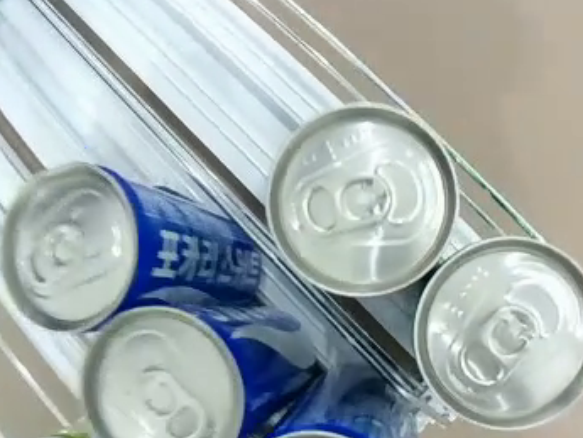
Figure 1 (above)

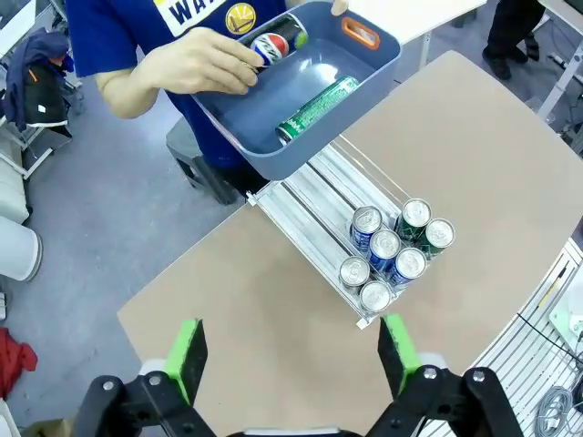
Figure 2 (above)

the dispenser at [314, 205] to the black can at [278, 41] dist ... 14.5 inches
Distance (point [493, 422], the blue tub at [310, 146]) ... 16.0 inches
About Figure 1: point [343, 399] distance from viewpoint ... 8.1 inches
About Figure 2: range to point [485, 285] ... 23.8 inches
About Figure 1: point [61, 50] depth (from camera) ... 13.4 inches
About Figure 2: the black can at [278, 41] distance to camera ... 17.4 inches
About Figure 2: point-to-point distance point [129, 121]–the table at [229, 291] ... 78.3 inches
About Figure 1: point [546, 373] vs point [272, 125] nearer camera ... Point [546, 373]
